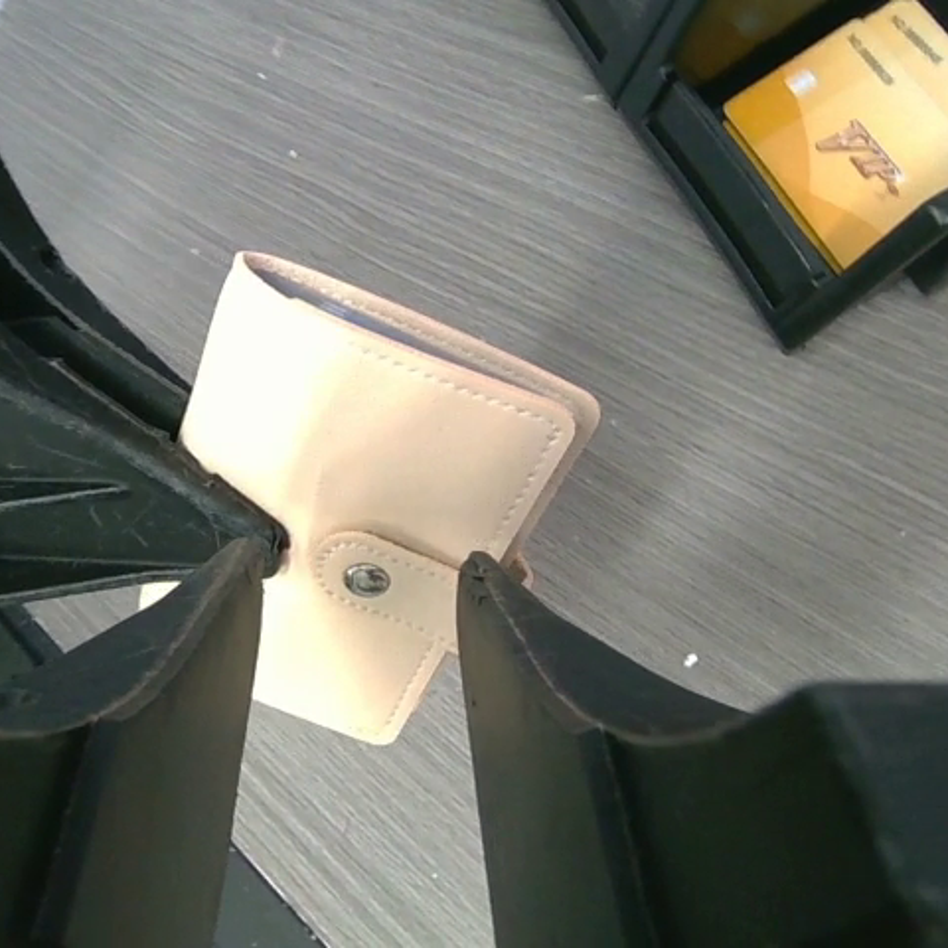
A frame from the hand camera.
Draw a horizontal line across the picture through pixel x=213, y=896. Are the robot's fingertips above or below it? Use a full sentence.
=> The robot's fingertips appear above pixel x=213, y=896 in the picture.
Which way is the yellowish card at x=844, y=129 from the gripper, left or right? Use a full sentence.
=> Compared with the jaws, the yellowish card at x=844, y=129 is off to the right.
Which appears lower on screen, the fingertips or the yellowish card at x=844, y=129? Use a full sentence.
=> In the camera image, the fingertips appear lower than the yellowish card at x=844, y=129.
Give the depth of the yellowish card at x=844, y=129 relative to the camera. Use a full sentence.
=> The image puts the yellowish card at x=844, y=129 at a depth of 277 mm.
